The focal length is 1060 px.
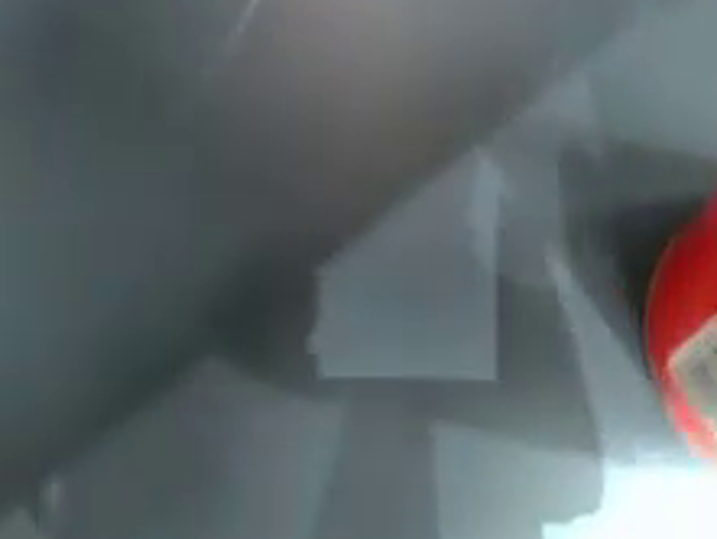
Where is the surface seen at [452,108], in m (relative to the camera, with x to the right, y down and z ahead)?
(0.020, -0.036, 0.242)

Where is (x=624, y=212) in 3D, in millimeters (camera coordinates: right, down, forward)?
(56, -12, 235)

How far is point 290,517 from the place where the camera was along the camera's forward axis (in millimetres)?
215

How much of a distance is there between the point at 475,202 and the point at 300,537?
0.080 metres

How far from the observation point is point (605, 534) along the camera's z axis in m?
0.214

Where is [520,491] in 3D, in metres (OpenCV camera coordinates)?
(0.031, 0.044, 0.216)

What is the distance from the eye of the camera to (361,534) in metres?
0.214

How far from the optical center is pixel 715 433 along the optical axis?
20.5 cm

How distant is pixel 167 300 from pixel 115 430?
3.0cm

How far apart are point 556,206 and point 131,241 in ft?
0.306

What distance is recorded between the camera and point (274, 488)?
21.7 cm

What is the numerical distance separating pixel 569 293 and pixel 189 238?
0.270 feet

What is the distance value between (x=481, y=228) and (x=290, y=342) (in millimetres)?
48

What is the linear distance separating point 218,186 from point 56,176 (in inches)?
1.49

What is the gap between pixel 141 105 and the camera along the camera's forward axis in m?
0.242

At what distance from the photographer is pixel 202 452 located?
219mm

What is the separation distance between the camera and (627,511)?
0.216 metres

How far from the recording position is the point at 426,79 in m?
0.244
